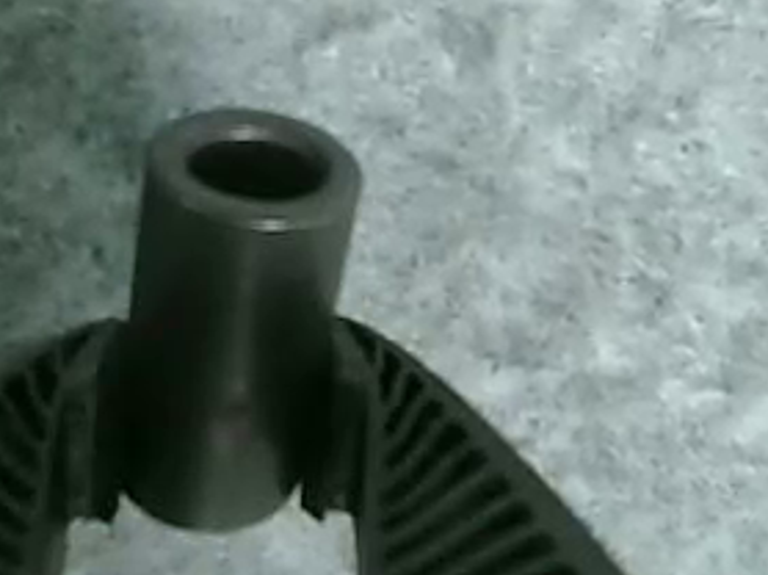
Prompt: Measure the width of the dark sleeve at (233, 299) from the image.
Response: 18 mm

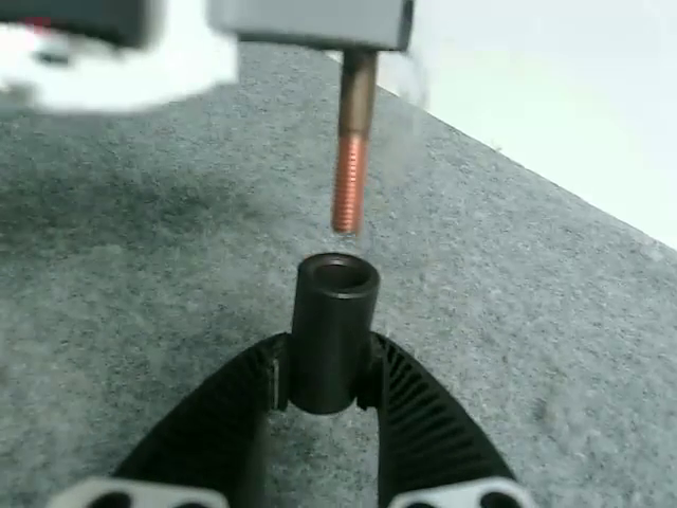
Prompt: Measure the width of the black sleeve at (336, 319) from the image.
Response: 19 mm

